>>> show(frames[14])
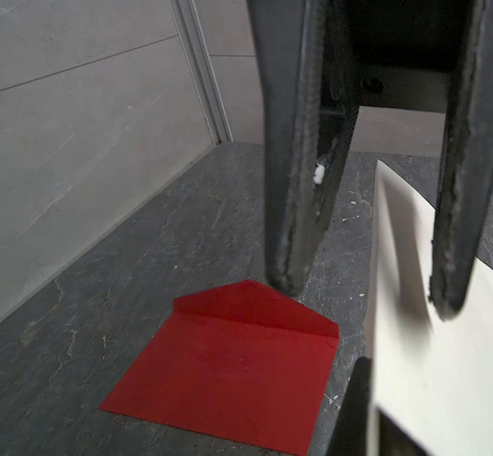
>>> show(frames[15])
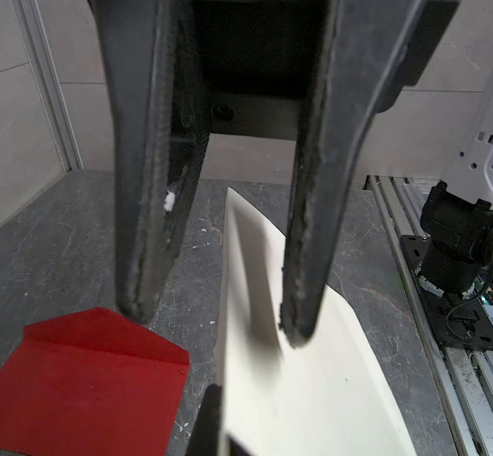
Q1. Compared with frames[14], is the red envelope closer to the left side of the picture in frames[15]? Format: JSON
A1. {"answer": "yes"}

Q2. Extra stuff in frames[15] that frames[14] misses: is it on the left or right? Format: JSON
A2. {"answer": "right"}

